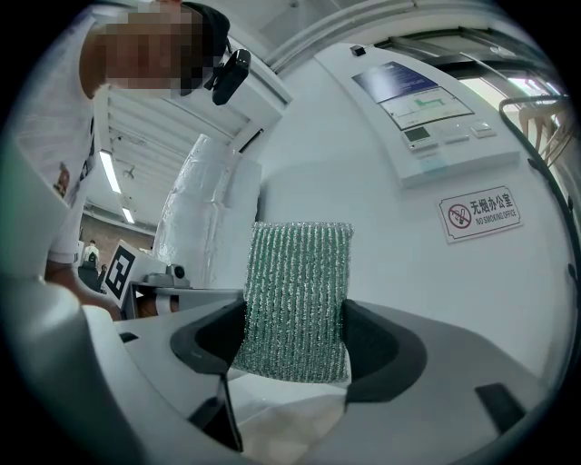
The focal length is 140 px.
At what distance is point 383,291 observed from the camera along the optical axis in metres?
0.288

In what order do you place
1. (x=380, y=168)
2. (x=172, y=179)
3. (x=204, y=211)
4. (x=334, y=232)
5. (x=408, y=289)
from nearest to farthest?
(x=334, y=232) < (x=408, y=289) < (x=380, y=168) < (x=204, y=211) < (x=172, y=179)

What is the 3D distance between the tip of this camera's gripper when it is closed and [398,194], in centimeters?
40.8

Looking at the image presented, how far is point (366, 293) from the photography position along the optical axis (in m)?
0.314

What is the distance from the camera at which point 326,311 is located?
0.081 metres

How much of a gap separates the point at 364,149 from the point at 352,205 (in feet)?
0.766

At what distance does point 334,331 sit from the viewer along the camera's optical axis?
7.6 centimetres

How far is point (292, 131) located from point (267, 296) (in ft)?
3.223

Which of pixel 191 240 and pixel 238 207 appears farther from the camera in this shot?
pixel 238 207

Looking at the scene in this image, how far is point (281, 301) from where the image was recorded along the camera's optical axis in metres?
0.085

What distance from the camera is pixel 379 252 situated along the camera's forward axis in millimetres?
325

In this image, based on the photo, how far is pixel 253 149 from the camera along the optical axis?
3.602ft

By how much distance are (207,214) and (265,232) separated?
44.9 centimetres

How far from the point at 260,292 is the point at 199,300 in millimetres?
68

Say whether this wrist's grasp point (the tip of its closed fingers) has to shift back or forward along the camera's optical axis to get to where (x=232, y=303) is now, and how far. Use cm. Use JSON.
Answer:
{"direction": "back", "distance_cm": 3.1}

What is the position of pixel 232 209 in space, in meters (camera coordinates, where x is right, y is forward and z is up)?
(-0.240, 0.527, 0.093)

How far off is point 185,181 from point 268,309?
1.779 ft

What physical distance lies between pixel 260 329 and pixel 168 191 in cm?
313.8

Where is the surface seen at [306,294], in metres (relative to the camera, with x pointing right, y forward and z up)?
(0.010, 0.086, -0.041)

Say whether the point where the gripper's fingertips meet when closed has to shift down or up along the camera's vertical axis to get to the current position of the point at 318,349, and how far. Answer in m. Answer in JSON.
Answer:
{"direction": "down", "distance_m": 0.023}

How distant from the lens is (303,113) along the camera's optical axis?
2.524ft

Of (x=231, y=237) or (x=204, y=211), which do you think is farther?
(x=231, y=237)

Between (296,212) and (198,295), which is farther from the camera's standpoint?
(296,212)

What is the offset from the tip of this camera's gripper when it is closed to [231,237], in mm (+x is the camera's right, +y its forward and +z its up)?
(-225, 389, 33)

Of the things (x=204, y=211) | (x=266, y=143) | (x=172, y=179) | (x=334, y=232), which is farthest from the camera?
(x=172, y=179)

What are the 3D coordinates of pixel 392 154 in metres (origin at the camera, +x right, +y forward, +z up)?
(0.293, 0.314, 0.225)

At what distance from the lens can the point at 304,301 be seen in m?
0.085
